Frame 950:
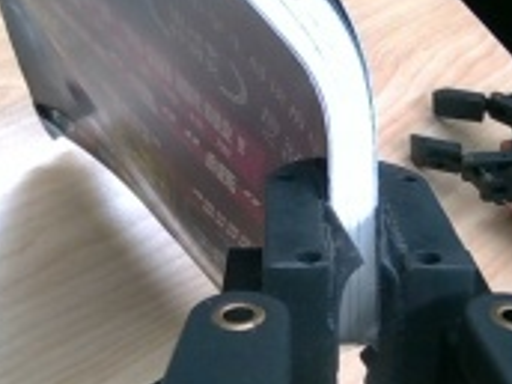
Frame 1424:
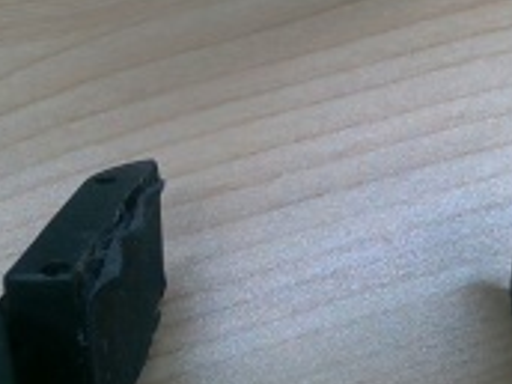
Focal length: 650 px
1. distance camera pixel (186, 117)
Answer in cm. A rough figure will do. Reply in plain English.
The distance from the camera to pixel (186, 117) is 13 cm.
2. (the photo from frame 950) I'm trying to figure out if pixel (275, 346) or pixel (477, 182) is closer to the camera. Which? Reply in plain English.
Between pixel (275, 346) and pixel (477, 182), the one closer to the camera is pixel (275, 346).
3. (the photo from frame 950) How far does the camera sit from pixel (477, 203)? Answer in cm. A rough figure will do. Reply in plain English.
Measured from the camera, pixel (477, 203) is 48 cm away.
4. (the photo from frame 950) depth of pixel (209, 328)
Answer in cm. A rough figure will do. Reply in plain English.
The range from the camera to pixel (209, 328) is 7 cm.
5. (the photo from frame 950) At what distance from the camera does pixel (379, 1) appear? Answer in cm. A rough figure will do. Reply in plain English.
Looking through the camera, pixel (379, 1) is about 56 cm away.
